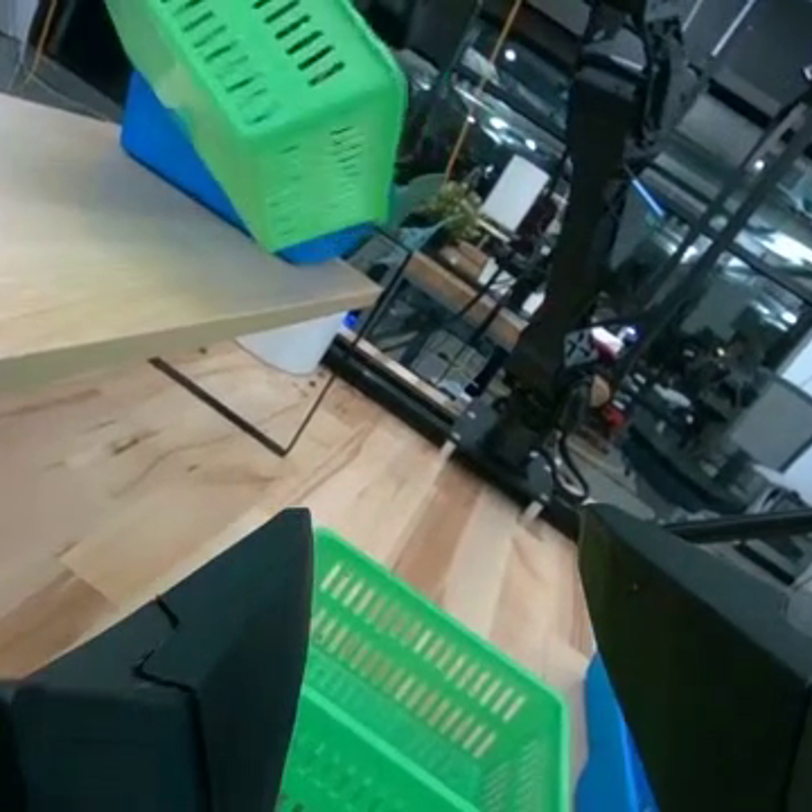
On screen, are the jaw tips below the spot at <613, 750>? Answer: no
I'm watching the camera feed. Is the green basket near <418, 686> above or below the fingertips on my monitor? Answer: below
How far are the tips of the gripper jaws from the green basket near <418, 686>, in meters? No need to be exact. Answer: 0.30
